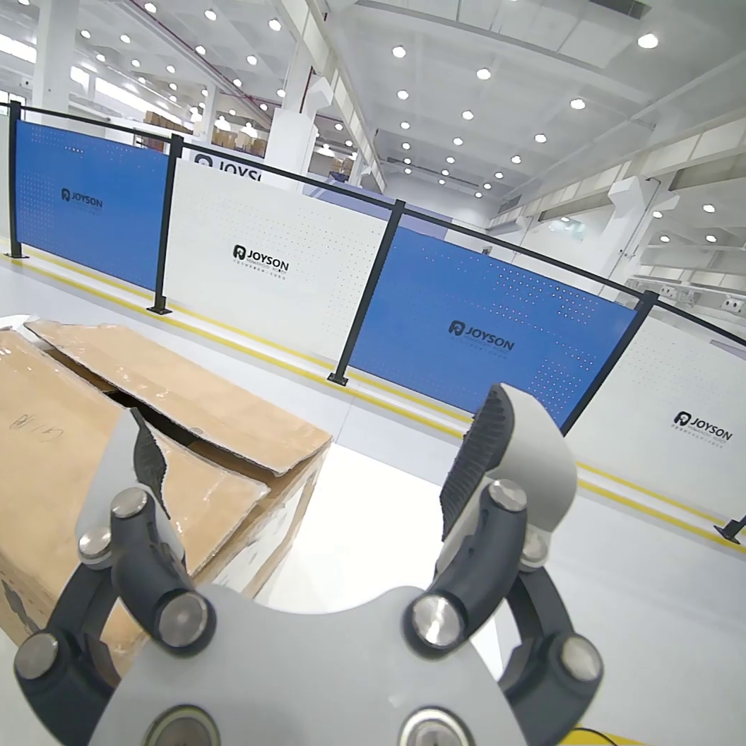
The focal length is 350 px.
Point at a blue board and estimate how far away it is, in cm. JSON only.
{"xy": [90, 198], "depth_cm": 232.1}
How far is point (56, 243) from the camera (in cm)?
250.6
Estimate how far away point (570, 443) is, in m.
2.16
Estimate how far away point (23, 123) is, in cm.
218.8
